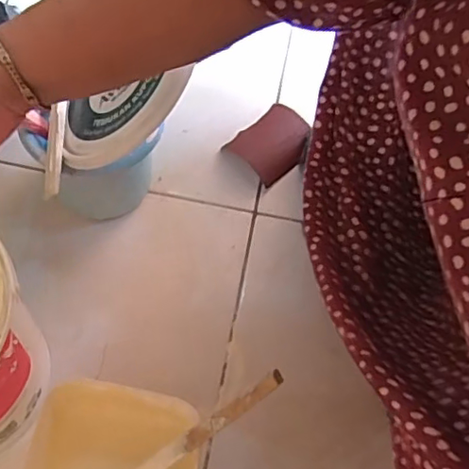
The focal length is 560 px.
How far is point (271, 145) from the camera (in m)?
0.67
